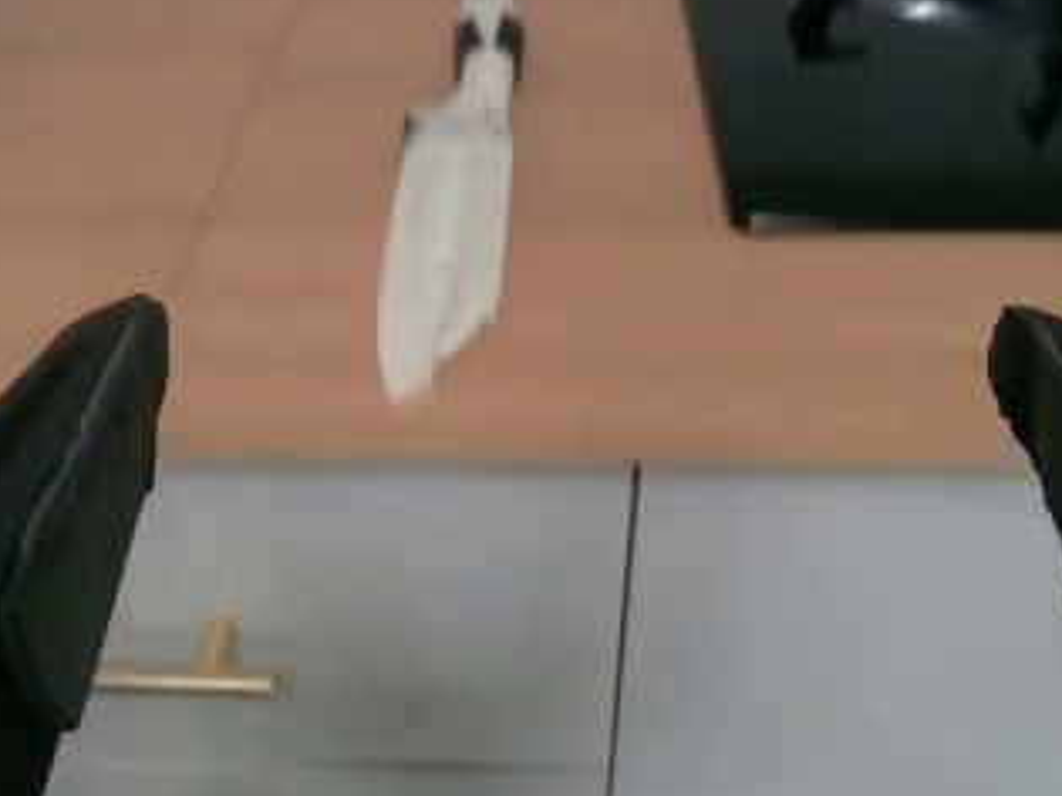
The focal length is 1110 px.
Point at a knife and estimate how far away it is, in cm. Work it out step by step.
Pixel: (453, 197)
Edges: (396, 183), (510, 199)
Span in the image = √((510 − 396)² + (199 − 183)²) = 115 px
Physical span ≈ 4.0 cm
Distance from the camera = focal length × physical span ÷ span in the image = 1110 × 4.0 ÷ 115 = 38.6 cm
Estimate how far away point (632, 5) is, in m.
0.500
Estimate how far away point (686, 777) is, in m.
0.504
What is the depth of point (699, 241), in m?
0.383
